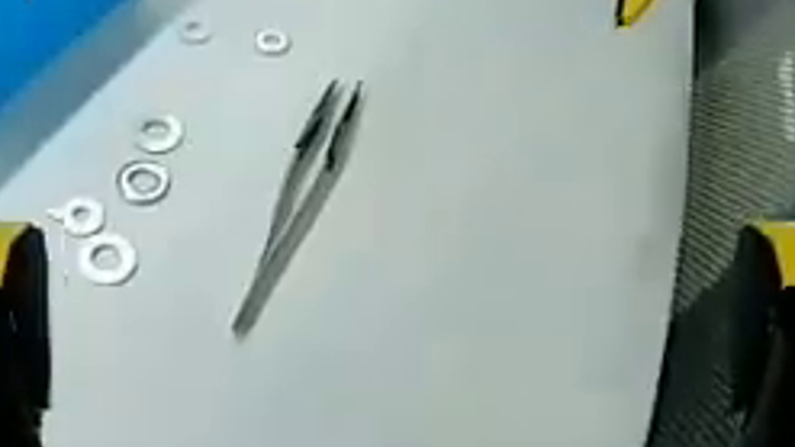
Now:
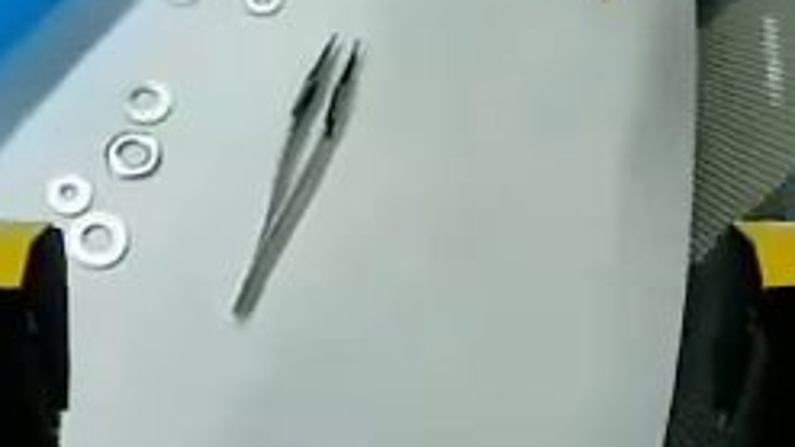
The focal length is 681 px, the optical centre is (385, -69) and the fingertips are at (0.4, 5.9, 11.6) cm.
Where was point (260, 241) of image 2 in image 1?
[260, 264]
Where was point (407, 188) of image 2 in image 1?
[404, 219]
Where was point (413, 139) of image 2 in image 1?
[416, 171]
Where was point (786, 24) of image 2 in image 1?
[785, 65]
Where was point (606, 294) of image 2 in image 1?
[593, 326]
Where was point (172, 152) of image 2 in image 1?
[180, 180]
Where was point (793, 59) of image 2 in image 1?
[790, 100]
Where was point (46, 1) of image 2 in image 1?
[65, 34]
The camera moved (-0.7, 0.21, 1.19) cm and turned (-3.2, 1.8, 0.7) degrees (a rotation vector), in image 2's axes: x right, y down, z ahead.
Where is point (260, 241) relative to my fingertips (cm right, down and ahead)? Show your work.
Same point in image 1: (260, 264)
Lens distortion: too large to triangulate
Depth by eye ≈ 20.1 cm
Right of the camera ≈ -4.1 cm
Down from the camera ≈ 10.0 cm
From the fingertips = (right, down, depth) - fingertips = (-4.1, 10.0, 20.1) - (0.4, 5.9, 11.6) = (-4.5, 4.1, 8.5) cm
Would closing now pinch that exact spot? no
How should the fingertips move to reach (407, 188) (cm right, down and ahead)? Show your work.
Same point in image 1: (404, 219)
Lens distortion: significant, but it mostly cancels in the depth
Corrected for the turn = (404, 219) rotated by (3.2, -1.8, -0.7) degrees = (386, 175)
Disparity in x = 386 - 407 = -21 px
Pixels from centre = 386 - 385 = 1 px
Depth = (focal length × move right - pixels from centre × move ahead) / disparity = (681 × (-0.7) - 1 × 1.19) / (-21) = (-476.7 - 1.19) / (-21) = -477.89 / (-21) = 22.8 cm
Right of the camera ≈ 0.7 cm
Down from the camera ≈ 9.1 cm
From the fingertips = (right, down, depth) - fingertips = (0.7, 9.1, 22.8) - (0.4, 5.9, 11.6) = (0.3, 3.2, 11.2) cm
Would closing now pinch that exact spot? no
